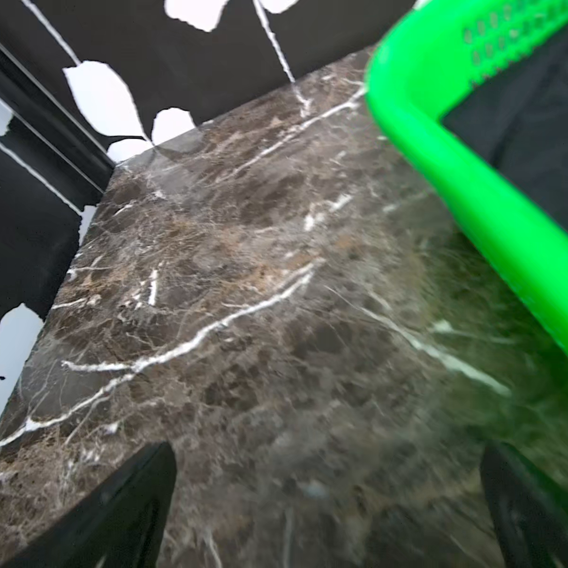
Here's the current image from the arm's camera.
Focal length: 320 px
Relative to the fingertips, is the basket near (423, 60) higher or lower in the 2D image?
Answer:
Higher.
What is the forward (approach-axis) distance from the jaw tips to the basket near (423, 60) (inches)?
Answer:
4.9in.
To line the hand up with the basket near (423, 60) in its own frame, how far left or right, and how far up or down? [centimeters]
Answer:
4.8cm right and 10.6cm up.
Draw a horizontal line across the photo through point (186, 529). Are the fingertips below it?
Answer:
No.
